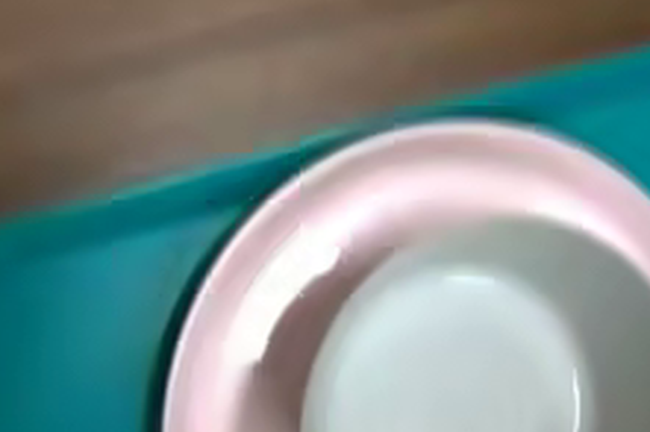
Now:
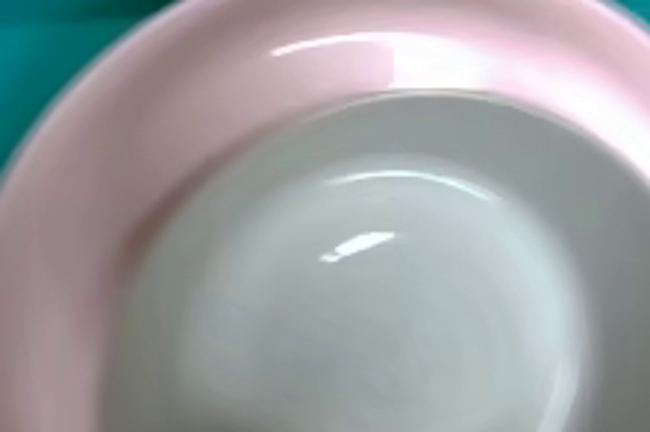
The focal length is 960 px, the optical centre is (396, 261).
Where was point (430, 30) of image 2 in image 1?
[437, 178]
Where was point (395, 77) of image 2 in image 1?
[428, 218]
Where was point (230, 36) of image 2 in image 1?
[311, 211]
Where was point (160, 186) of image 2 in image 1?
[279, 325]
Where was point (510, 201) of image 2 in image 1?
[512, 284]
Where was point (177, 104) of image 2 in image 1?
[283, 265]
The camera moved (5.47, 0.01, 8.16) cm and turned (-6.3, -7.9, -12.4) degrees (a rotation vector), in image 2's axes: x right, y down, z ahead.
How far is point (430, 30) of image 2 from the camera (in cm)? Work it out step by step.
Match in image 1: (437, 178)
Lens distortion: small
Corrected for the turn = (437, 178) rotated by (6.3, 7.9, 12.4) degrees = (601, 94)
Parallax in x = 601 − 430 = 171 px
Pixels from centre = 601 − 396 = 205 px
Depth = (focal length × move right − pixels from centre × move ahead) ÷ parallax = (960 × 5.47 − 205 × 8.16) ÷ 171 = (5251.2 − 1672.8) ÷ 171 = 3578.4 ÷ 171 = 20.9 cm
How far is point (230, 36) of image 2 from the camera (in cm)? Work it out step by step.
Match in image 1: (311, 211)
Lens distortion: small
Corrected for the turn = (311, 211) rotated by (6.3, 7.9, 12.4) degrees = (467, 102)
Parallax in x = 467 − 230 = 237 px
Pixels from centre = 467 − 396 = 71 px
Depth = (focal length × move right − pixels from centre × move ahead) ÷ parallax = (960 × 5.47 − 71 × 8.16) ÷ 237 = (5251.2 − 579.36) ÷ 237 = 4671.84 ÷ 237 = 19.7 cm
